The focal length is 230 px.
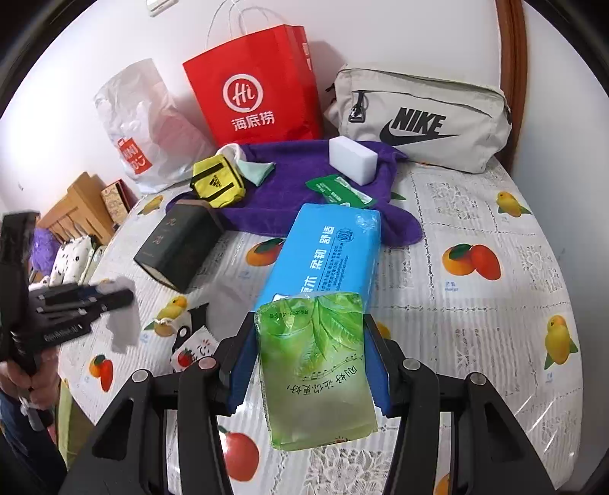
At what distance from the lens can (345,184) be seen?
1.100ft

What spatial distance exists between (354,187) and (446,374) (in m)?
0.276

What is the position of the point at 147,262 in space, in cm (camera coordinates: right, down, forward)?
(-20.6, 0.4, 24.6)

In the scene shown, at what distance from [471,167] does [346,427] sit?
1.441 ft

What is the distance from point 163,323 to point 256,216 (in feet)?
0.633

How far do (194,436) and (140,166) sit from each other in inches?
22.23

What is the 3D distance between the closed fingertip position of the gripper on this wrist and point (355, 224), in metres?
0.123

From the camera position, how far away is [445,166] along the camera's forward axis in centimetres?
35.0

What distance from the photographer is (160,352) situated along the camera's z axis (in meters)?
0.233

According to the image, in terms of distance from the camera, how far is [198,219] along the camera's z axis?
0.942 feet

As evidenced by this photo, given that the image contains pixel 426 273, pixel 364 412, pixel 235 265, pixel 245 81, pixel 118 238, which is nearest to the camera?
pixel 364 412

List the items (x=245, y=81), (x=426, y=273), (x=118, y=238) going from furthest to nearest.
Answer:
(x=118, y=238) > (x=245, y=81) > (x=426, y=273)

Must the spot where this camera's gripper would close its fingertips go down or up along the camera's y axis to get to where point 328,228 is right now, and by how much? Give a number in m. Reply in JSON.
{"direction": "up", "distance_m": 0.066}

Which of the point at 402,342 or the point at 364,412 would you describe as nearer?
the point at 364,412

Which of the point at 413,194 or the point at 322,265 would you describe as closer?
the point at 322,265

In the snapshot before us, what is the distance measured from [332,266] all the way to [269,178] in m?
0.270

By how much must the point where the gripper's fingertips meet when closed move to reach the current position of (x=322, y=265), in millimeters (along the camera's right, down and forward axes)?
(10, -31, 69)

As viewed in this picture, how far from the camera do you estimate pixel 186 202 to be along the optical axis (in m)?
0.308

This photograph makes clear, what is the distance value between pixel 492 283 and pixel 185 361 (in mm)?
362

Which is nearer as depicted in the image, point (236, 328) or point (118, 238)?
point (236, 328)

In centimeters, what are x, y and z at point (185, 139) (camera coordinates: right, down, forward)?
(-27.3, -26.5, 41.6)

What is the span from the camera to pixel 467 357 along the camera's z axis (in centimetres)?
17.3

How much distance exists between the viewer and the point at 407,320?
8.34 inches

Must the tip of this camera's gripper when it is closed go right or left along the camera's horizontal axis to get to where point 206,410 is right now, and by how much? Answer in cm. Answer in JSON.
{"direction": "left", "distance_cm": 3.2}

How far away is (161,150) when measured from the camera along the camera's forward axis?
38.4 cm

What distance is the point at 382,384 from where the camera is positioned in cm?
7.4

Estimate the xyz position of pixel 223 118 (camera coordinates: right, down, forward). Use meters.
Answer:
(-0.181, -0.294, 0.403)
